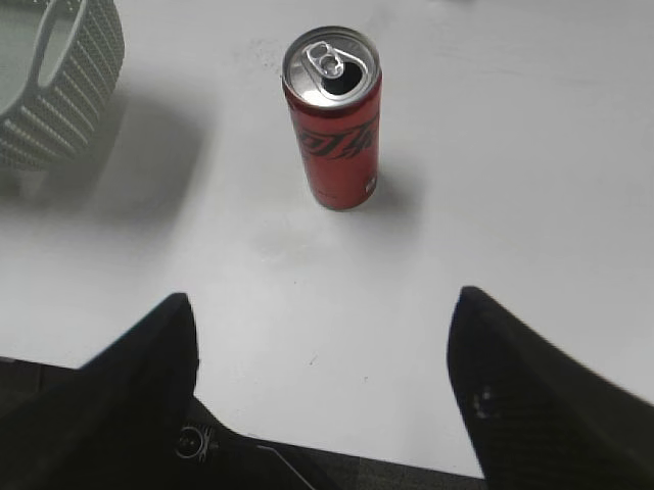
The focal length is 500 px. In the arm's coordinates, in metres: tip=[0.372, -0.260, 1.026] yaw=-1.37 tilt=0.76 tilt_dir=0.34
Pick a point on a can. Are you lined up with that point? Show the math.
Can: at (330, 68)
Where the gripper would land if lowered vertically: (363, 372)
Error right in the picture ≈ -0.007 m
Error up in the picture ≈ 0.150 m
Picture right, in the arm's axes = (cos(yaw), sin(yaw)) = (cos(-1.37), sin(-1.37)) = (0.199, -0.980)
Picture up, in the arm's axes = (-sin(yaw), cos(yaw)) = (0.980, 0.199)
Move = error right × picture right + error up × picture up = -0.007 × (0.199, -0.980) + 0.150 × (0.980, 0.199) = (0.146, 0.037) m
New position = tip + move = (0.372, -0.260) + (0.146, 0.037) = (0.518, -0.223) m
Distance to move = √(0.146² + 0.037²) = 0.151 m
Lined up (within 0.02 m)? 0.151 ≥ 0.02, so no
